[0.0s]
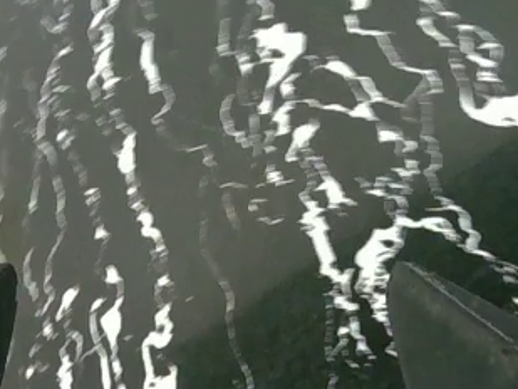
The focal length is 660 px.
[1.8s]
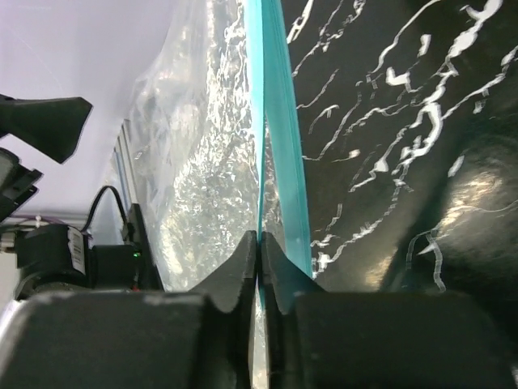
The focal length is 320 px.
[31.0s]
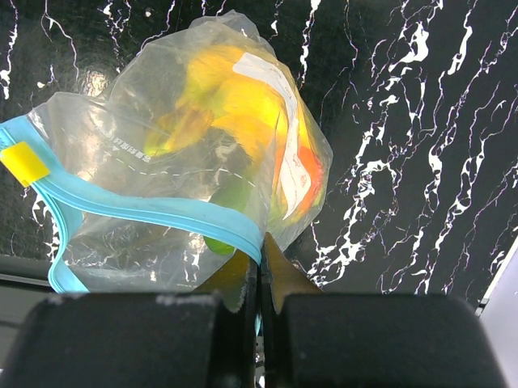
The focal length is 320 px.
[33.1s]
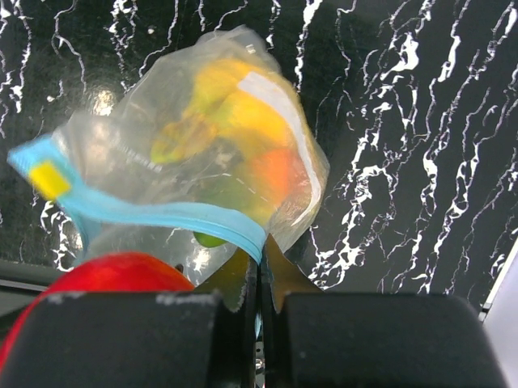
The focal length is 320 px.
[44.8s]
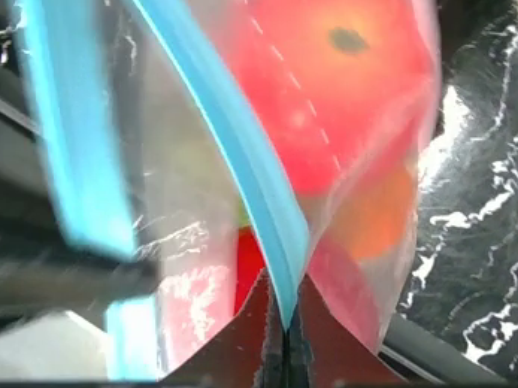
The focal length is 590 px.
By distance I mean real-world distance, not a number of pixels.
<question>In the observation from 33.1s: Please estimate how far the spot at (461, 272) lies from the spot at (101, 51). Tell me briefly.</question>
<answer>Straight line: 54.1 centimetres.</answer>
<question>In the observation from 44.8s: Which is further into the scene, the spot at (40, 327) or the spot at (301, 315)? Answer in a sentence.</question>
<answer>The spot at (40, 327) is farther.</answer>
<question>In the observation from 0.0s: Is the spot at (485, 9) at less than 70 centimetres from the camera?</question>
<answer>yes</answer>
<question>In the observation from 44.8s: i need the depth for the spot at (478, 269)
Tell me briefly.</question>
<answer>Around 35.0 centimetres.</answer>
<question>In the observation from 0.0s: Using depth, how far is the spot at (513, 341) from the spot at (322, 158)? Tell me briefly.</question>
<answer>Around 23.4 centimetres, point to point.</answer>
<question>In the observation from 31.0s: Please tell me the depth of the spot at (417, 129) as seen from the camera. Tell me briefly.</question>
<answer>About 37.8 centimetres from the camera.</answer>
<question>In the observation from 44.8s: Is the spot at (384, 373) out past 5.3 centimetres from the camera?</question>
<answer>yes</answer>
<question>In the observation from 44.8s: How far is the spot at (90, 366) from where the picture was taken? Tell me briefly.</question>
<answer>Around 50.1 centimetres.</answer>
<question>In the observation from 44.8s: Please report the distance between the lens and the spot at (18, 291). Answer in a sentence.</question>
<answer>That's 13.3 centimetres.</answer>
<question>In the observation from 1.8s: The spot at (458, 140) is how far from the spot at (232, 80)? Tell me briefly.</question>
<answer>Looks like 22.2 centimetres.</answer>
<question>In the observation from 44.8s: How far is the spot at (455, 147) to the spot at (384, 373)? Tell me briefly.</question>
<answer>About 27.1 centimetres.</answer>
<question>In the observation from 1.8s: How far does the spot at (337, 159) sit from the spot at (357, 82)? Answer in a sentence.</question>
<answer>I get 4.9 centimetres.</answer>
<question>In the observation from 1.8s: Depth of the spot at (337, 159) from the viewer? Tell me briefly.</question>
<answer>20.5 centimetres from the camera.</answer>
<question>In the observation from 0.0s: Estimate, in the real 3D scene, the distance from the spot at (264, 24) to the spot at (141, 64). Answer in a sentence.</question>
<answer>That's roughly 10.4 centimetres.</answer>
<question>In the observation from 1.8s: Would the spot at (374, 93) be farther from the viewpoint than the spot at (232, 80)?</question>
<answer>no</answer>
